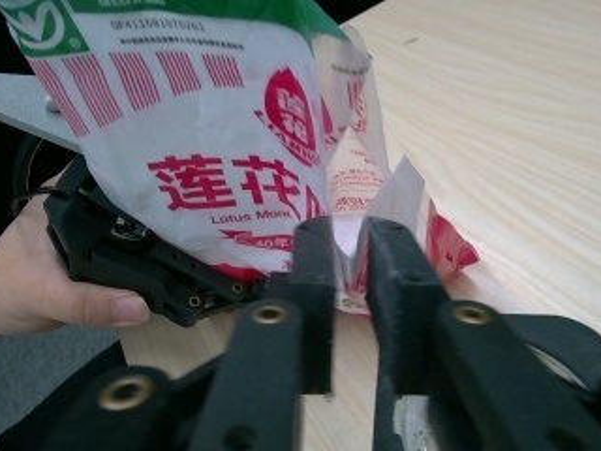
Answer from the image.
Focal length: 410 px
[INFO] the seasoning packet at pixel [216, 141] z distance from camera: 13 cm
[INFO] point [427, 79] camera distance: 38 cm
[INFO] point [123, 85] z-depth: 12 cm
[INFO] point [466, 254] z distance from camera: 24 cm
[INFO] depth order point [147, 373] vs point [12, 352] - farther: point [12, 352]
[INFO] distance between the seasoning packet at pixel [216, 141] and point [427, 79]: 31 cm
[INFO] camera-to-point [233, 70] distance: 12 cm
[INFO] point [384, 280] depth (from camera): 9 cm
